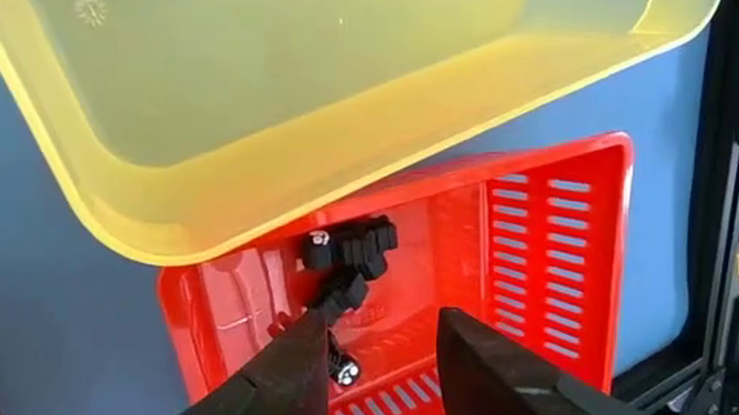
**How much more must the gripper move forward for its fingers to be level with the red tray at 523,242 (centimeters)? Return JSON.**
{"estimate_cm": 9.8}

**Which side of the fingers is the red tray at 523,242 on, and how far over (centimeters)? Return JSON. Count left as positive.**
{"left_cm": -6.6}

